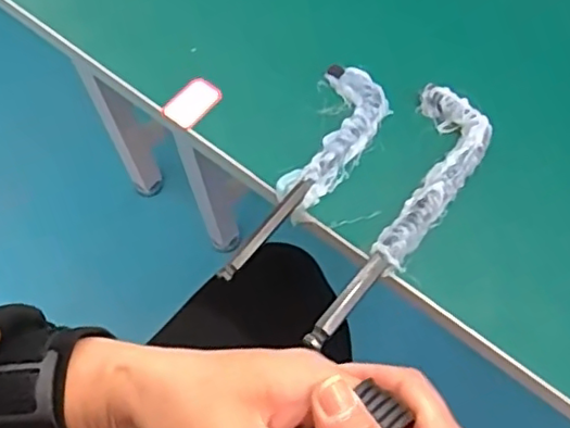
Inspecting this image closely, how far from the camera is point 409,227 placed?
37.2cm

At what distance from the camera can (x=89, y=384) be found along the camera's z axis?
0.946 ft

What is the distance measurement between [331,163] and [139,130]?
2.727 ft

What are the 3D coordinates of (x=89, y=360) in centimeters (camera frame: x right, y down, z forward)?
(-8.6, 6.4, 29.3)

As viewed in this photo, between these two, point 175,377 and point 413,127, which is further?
point 413,127

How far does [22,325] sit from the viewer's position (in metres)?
0.313

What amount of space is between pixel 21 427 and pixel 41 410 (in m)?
0.014

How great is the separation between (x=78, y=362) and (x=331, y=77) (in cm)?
23.8

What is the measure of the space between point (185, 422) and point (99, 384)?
4.8cm

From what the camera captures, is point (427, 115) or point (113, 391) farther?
point (427, 115)

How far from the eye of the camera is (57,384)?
0.939 feet

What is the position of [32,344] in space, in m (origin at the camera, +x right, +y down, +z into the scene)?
(-0.114, 0.059, 0.299)

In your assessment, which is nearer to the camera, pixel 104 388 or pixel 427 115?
pixel 104 388

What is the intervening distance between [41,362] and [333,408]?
12.9 centimetres

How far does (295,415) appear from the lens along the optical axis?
0.271 m

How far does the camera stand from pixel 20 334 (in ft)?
1.003

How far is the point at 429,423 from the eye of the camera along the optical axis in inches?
10.89

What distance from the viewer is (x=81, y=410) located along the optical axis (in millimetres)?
290

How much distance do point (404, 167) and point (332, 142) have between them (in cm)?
4.6

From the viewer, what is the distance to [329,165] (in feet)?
1.297

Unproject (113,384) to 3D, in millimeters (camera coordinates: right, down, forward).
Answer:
(-74, 73, 286)
